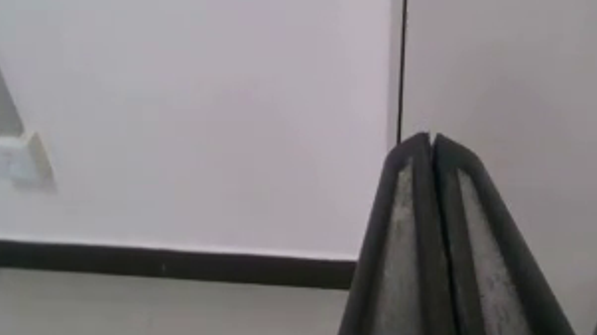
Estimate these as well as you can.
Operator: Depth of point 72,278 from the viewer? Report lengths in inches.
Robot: I'd estimate 42.2in.
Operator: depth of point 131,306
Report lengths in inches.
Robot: About 40.3in.
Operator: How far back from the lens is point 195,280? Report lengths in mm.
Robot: It's about 1052mm away.
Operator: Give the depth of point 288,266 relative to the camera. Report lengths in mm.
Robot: Depth: 1010mm.
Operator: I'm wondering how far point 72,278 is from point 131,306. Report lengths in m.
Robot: I'd say 0.118m.
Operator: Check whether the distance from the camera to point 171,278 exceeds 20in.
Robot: yes
